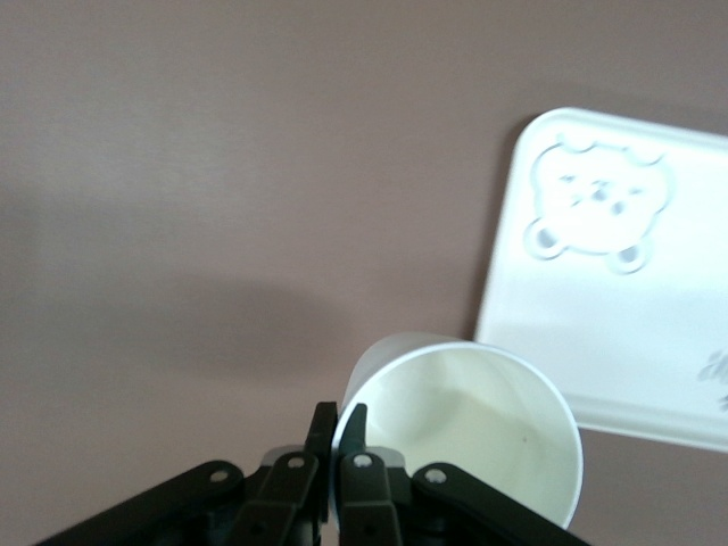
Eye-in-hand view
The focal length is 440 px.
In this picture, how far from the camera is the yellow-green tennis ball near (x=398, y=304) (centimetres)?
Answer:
I can't answer that: there isn't a yellow-green tennis ball in the photo.
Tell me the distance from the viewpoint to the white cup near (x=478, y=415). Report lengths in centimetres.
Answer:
Somewhere near 20.2 cm.
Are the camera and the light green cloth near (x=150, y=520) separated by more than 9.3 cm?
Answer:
The camera can't see the light green cloth from here.
